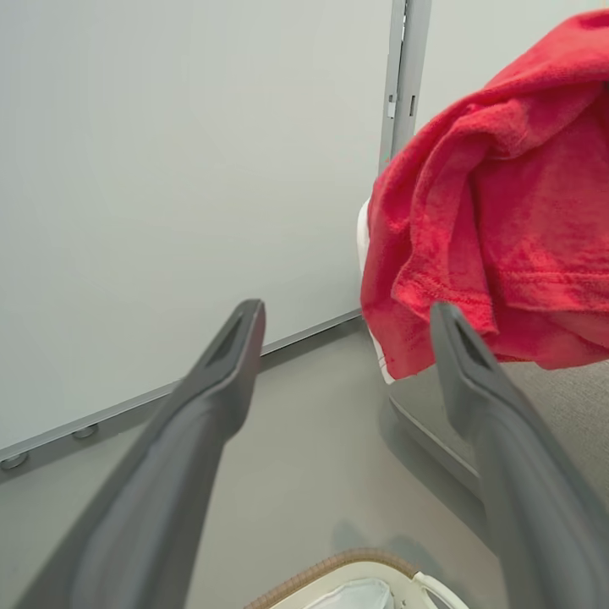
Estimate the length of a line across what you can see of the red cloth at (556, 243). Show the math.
True span ~ 14.8 cm
Opposite edges: (553, 31), (558, 367)
Apparent span = sqrt((558 - 553)**2 + (367 - 31)**2) = 336 px
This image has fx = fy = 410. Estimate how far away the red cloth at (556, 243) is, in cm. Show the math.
Distance = focal length * true span / apparent span = 410 * 14.8 / 336 = 18.1 cm
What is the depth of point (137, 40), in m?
0.448
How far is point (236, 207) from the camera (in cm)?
61.4
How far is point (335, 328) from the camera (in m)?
0.950
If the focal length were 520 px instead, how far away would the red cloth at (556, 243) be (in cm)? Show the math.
Distance = focal length * true span / apparent span = 520 * 14.8 / 336 = 22.9 cm
